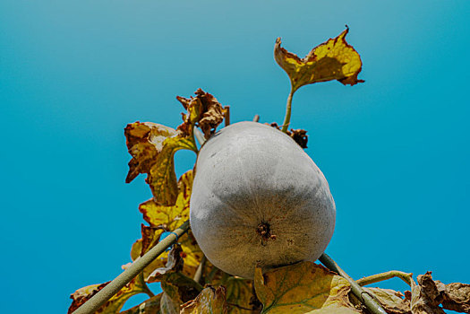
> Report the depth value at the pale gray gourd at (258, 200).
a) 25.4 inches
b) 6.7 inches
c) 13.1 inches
a)
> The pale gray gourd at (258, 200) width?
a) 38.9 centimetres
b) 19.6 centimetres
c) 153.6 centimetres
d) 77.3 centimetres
b)
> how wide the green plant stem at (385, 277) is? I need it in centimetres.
0.9 centimetres
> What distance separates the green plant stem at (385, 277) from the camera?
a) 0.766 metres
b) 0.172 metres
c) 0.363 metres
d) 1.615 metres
a)
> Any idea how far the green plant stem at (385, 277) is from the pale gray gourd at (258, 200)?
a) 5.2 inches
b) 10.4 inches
b)
